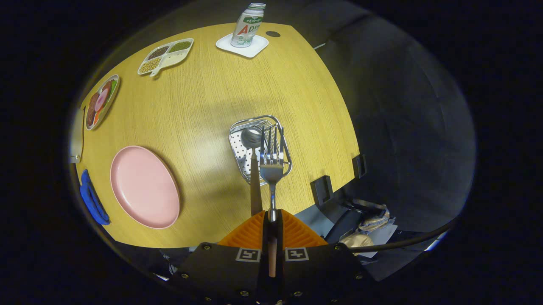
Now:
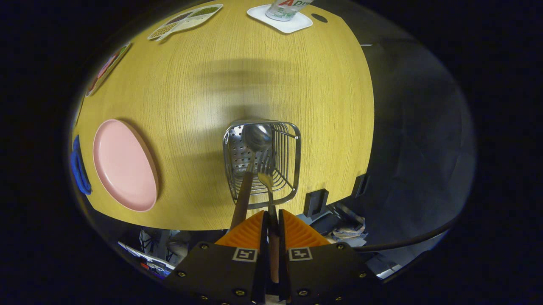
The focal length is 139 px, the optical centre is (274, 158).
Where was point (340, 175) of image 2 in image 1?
[335, 160]
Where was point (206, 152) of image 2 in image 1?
[217, 162]
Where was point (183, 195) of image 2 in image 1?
[205, 205]
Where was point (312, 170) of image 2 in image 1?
[307, 160]
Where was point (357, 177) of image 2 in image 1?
[352, 159]
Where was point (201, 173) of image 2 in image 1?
[217, 181]
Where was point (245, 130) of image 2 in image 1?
[242, 136]
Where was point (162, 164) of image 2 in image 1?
[181, 179]
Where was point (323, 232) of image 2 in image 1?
[350, 230]
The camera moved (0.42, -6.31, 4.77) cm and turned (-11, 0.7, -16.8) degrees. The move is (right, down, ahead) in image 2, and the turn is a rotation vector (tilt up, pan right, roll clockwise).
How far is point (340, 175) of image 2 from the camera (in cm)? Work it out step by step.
In image 1: (335, 160)
Lens distortion: too large to triangulate
Depth by eye: about 33.6 cm
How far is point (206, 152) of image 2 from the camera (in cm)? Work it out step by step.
In image 1: (217, 162)
Lens distortion: too large to triangulate
Depth by eye: about 20.7 cm
